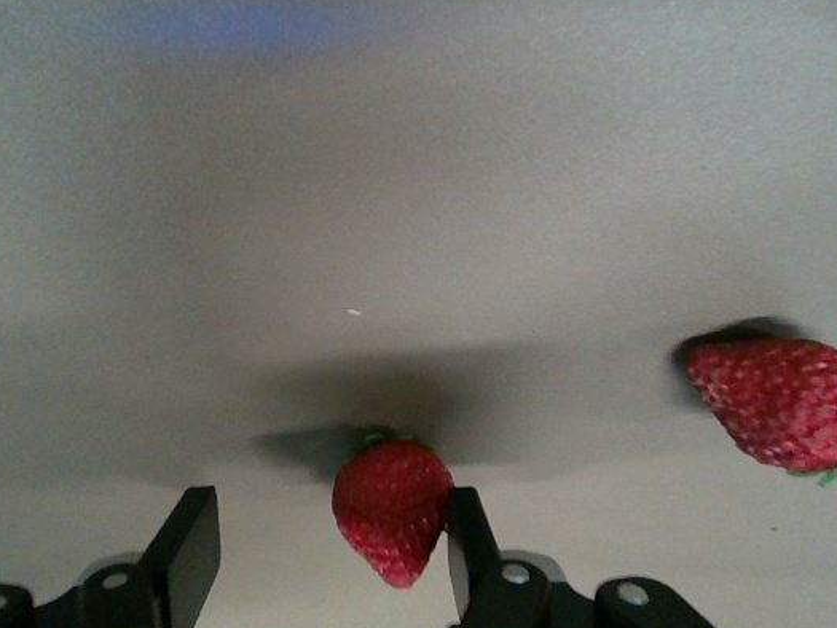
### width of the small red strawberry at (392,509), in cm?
3.1 centimetres

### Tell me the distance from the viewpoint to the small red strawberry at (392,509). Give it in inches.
5.8 inches

